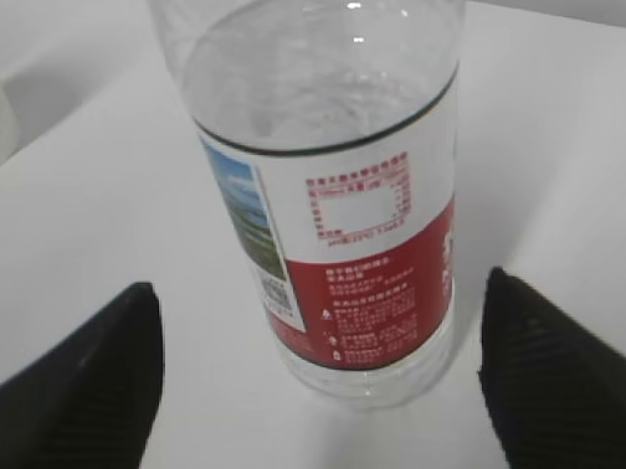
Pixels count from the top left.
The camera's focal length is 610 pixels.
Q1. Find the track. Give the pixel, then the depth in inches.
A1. Not visible

Q2. Give me the depth of the bottle at pixel (324, 187). Give it in inches. A rough figure will do.
A2. 5

Q3. how far away is the point at (553, 274) from the point at (526, 118)
Give it in inches. A rough figure will do.
A3. 4

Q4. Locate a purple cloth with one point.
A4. Not in frame

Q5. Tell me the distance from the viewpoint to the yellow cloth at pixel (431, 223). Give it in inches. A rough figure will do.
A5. Not in view

